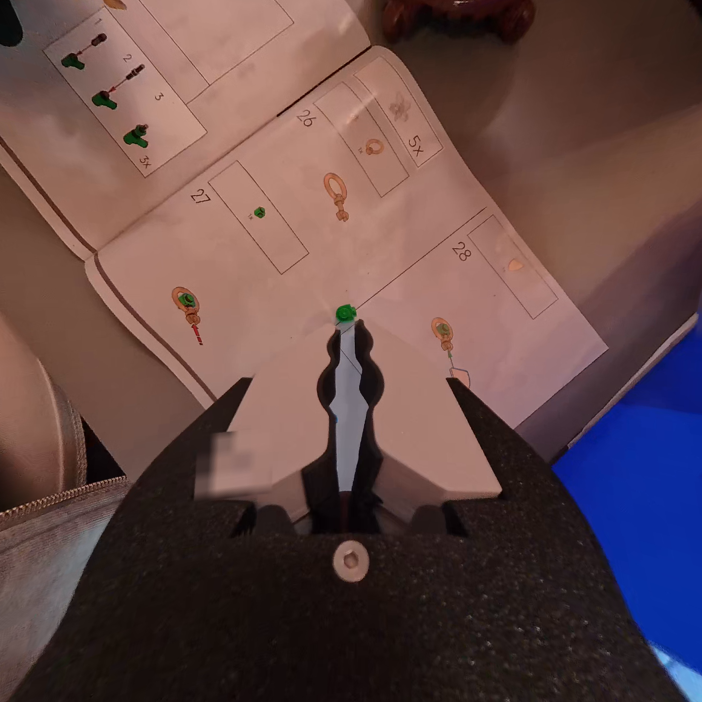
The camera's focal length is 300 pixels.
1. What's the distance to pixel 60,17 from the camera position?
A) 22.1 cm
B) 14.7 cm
B
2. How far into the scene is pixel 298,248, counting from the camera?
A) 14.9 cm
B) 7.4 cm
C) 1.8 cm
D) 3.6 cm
A
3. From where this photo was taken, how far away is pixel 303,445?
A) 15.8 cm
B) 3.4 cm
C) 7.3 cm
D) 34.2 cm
C
